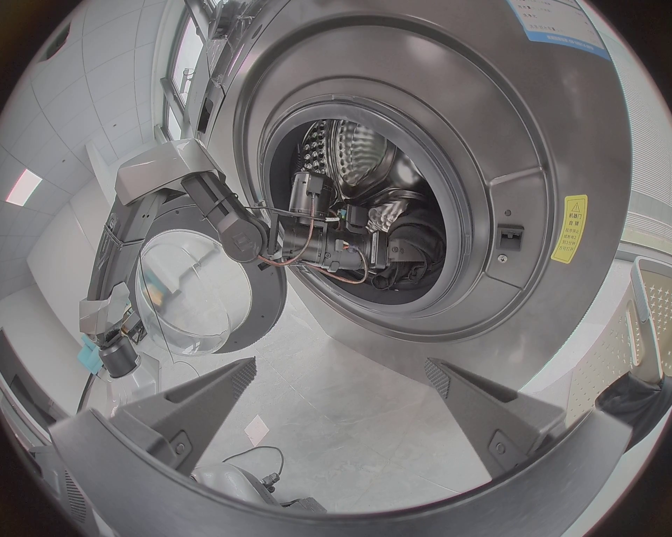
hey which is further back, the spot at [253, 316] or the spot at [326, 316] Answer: The spot at [326, 316]
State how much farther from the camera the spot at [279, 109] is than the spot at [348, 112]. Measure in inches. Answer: 1.4in
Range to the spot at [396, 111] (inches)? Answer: 4.2in
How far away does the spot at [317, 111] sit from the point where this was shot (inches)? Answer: 5.4in
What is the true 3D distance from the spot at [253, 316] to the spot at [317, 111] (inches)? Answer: 17.2in
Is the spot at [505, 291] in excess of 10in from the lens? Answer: No
